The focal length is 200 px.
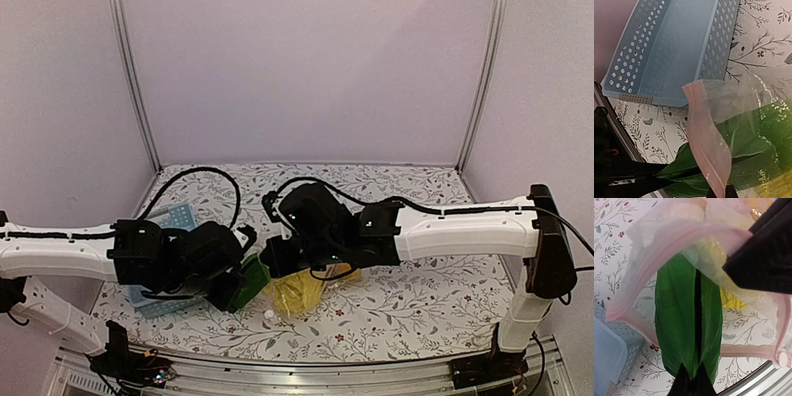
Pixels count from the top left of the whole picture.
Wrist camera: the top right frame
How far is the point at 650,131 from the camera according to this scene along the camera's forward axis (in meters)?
0.37

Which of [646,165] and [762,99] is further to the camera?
[762,99]

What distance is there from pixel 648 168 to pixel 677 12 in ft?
1.27

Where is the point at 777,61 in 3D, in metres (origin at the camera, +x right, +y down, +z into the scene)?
(0.124, -0.054, 0.276)

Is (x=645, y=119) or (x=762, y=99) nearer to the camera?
(x=762, y=99)

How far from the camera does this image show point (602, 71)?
56.1cm

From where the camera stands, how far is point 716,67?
0.939ft

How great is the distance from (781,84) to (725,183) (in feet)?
0.68

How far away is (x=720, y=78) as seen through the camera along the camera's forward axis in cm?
30.0

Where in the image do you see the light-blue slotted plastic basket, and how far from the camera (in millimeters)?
(717, 25), 273 millimeters

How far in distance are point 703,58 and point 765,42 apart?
0.392 feet

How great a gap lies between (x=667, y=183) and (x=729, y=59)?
236 millimetres

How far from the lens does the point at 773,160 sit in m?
0.21

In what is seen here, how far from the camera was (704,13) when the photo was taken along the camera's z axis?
0.39m

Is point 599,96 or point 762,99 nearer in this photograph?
point 762,99

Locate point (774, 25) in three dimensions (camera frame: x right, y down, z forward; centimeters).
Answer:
(13.1, -12.1, 29.5)

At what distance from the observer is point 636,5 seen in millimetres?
389

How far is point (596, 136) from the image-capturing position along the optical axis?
0.170 ft
